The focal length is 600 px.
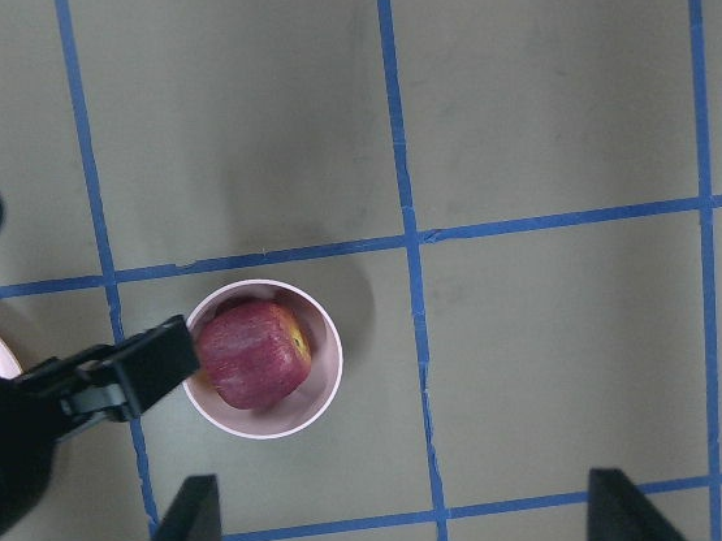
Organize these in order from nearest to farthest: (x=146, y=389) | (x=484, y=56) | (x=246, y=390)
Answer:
(x=146, y=389) → (x=246, y=390) → (x=484, y=56)

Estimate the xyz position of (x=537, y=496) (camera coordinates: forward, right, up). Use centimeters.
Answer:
(51.4, 15.0, -19.2)

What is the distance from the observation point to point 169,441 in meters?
0.502

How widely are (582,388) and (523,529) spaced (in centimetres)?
13.4

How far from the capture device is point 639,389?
0.501 m

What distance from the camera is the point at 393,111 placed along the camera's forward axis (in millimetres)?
465

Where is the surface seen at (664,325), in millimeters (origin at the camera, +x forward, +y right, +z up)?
(494, 246, -45)

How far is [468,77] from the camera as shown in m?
0.462

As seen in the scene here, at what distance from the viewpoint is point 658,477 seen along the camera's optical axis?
1.686 feet

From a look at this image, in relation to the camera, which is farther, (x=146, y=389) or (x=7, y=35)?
(x=7, y=35)

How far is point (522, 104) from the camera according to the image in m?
0.466

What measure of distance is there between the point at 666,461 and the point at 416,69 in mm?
384

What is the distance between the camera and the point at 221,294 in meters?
0.446

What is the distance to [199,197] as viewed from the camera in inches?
18.58

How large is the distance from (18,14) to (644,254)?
1.697 ft

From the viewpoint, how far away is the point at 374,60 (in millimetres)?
459

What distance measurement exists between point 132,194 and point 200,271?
0.080 metres

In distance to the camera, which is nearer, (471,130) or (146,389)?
(146,389)

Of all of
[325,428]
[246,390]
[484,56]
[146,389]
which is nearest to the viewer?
[146,389]

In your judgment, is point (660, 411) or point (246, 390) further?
point (660, 411)

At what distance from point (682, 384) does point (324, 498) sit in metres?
0.313

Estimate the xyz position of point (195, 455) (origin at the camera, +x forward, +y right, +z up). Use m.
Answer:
(0.504, -0.138, -0.155)

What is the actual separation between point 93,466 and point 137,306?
0.144 metres
